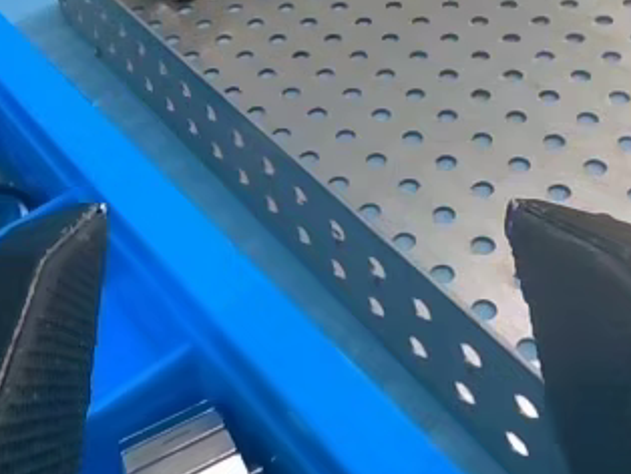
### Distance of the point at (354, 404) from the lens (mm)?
About 135 millimeters.

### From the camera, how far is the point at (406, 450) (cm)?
About 12.9 centimeters.

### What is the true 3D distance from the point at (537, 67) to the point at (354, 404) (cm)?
About 17.8 centimeters.

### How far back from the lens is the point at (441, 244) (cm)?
About 22.9 centimeters.

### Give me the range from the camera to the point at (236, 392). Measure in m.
About 0.153 meters.

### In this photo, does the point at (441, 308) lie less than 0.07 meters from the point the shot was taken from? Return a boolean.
False

